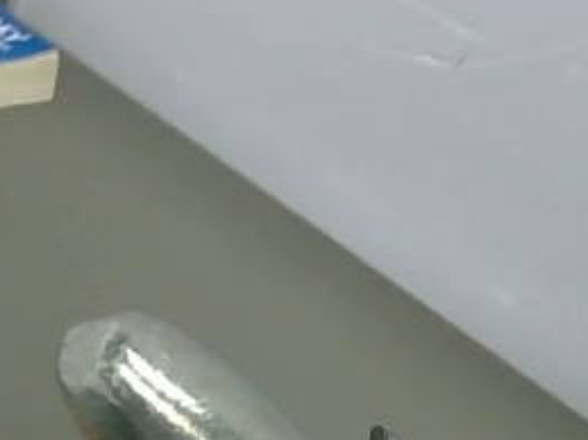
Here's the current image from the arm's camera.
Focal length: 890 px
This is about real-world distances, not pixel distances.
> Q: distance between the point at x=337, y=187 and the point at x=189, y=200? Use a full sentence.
The segment joining the point at x=337, y=187 and the point at x=189, y=200 has a length of 10.3 centimetres.
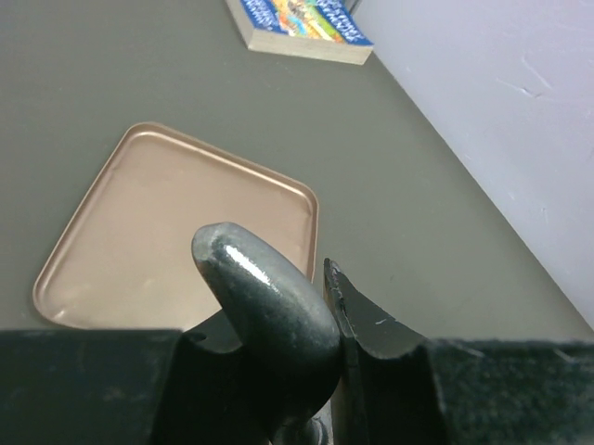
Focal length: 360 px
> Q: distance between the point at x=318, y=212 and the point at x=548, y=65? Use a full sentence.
The segment joining the point at x=318, y=212 and the point at x=548, y=65 has a length of 37.0 centimetres.
